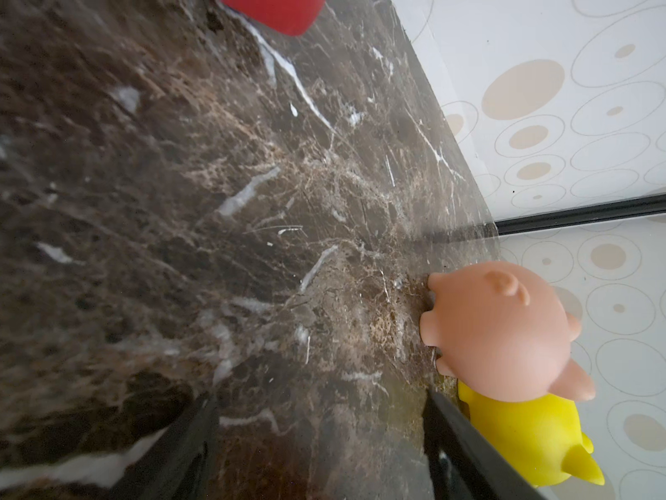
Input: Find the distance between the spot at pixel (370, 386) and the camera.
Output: 18.1 cm
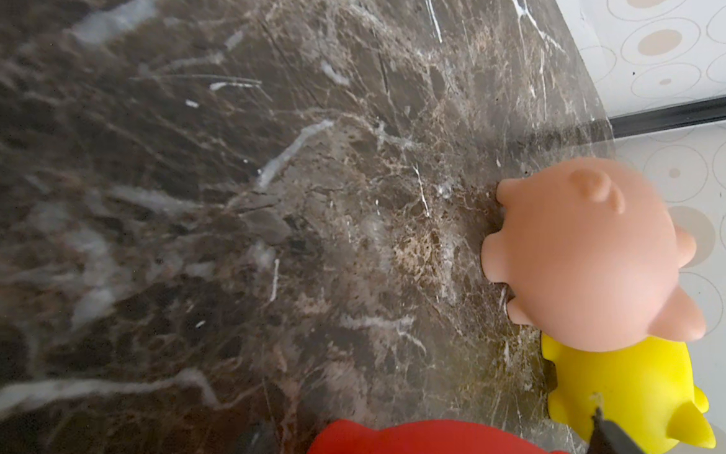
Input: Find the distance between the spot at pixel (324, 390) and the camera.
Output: 15.1 cm
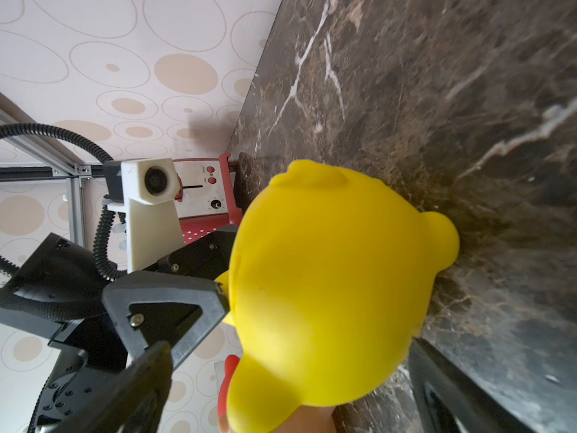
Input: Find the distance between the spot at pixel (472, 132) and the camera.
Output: 10.6 cm
